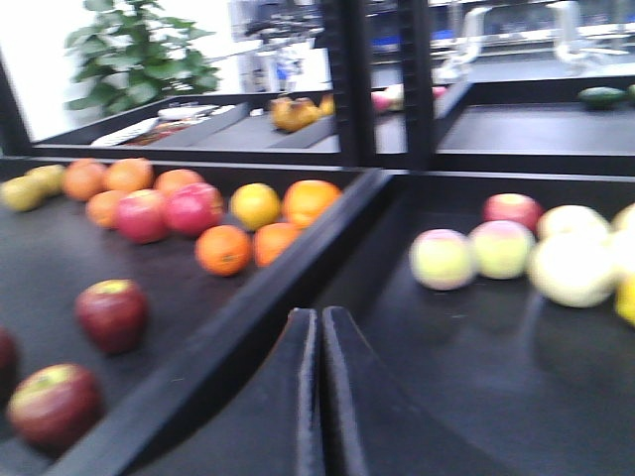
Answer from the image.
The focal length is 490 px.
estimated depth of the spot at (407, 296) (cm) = 62.8
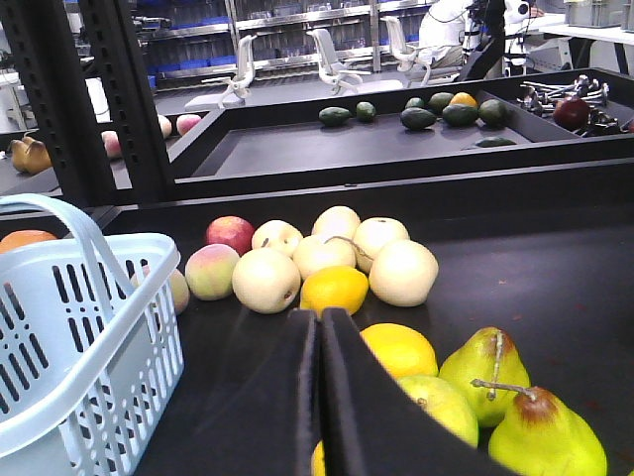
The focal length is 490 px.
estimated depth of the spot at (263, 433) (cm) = 6.7
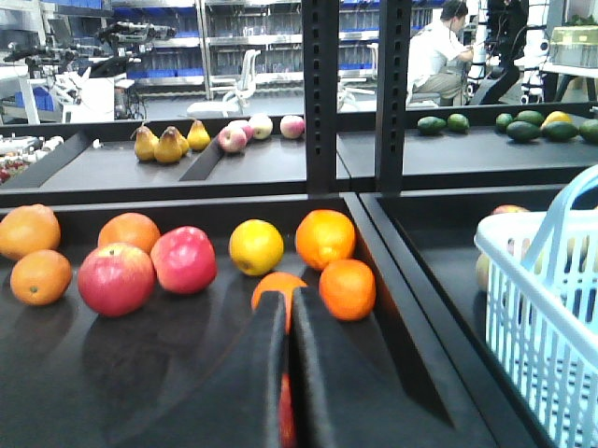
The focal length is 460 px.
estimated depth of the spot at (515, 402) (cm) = 43.5
